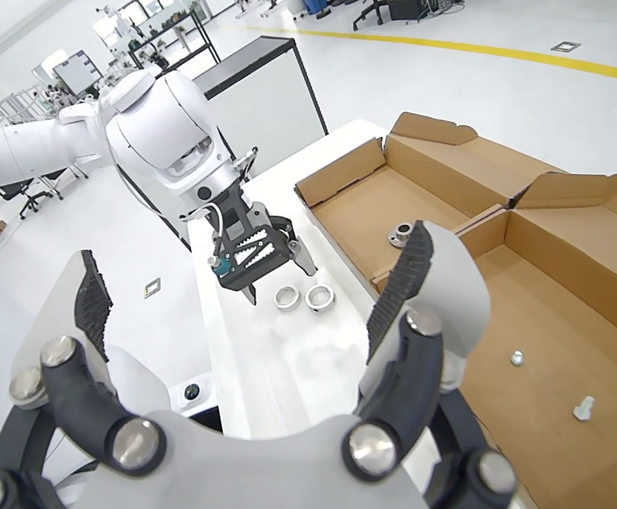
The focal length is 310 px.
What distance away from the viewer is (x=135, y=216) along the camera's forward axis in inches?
96.07

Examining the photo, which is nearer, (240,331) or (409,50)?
(240,331)

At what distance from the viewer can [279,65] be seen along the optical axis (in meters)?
0.971

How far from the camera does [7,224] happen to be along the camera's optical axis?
3.714 m

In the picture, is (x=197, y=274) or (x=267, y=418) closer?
(x=267, y=418)

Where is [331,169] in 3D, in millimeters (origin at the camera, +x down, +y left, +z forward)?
(-184, -43, 690)

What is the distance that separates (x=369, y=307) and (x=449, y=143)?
49.1 cm

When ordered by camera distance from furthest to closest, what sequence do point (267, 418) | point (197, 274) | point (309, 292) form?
1. point (197, 274)
2. point (309, 292)
3. point (267, 418)

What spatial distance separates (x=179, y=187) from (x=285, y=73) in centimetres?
85.6

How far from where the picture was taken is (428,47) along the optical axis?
260.4 cm

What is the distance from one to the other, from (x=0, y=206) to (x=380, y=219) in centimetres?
600.4

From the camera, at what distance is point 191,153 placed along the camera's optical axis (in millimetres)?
319

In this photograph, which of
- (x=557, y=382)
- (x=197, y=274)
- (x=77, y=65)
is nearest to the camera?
(x=557, y=382)

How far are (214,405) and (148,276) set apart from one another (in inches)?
48.79

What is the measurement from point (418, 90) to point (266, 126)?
1.642m

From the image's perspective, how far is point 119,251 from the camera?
2159 millimetres

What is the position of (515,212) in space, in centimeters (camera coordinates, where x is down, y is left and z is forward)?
(-5.6, -28.0, 46.3)

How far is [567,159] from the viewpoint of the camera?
143.8 cm

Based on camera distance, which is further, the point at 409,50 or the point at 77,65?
the point at 77,65

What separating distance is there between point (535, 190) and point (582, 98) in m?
1.717

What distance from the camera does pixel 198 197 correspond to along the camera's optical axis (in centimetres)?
32.5

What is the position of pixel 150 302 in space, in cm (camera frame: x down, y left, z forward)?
(27.6, 90.0, 166.4)

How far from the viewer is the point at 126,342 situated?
1518 millimetres
